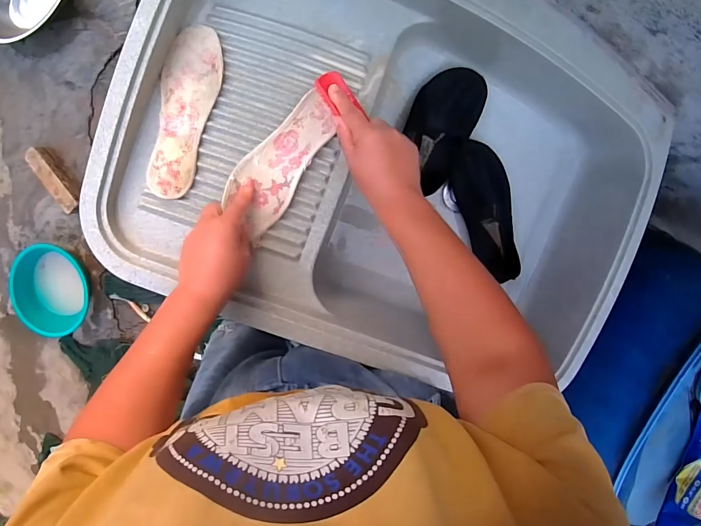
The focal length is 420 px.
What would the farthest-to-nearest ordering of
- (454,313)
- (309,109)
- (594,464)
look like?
(309,109), (454,313), (594,464)

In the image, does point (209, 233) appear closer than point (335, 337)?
Yes

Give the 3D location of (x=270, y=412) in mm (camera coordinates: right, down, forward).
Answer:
(-54, 105, 278)

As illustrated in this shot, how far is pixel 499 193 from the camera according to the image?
0.703 meters

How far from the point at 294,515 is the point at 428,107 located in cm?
60.5

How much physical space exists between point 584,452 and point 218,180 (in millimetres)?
487

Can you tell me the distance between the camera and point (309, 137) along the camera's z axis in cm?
51.3

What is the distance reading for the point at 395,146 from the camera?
46.8cm

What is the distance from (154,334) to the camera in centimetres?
37.1

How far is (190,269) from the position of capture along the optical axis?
42.3cm

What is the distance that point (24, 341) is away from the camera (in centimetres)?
122.8

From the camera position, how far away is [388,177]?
0.464 meters

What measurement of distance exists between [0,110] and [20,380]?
1090 mm

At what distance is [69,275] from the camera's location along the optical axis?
48.04 inches

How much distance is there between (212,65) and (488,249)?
0.532 meters

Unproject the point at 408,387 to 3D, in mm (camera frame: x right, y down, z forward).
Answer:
(81, 164, 541)

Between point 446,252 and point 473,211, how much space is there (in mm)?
312

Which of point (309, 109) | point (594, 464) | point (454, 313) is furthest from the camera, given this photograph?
point (309, 109)

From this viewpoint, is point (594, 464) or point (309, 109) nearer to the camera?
point (594, 464)

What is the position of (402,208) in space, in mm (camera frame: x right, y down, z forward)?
(58, -59, 458)

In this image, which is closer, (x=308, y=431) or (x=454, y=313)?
(x=308, y=431)

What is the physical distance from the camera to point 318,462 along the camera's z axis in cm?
25.5

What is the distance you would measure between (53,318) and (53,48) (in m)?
1.008
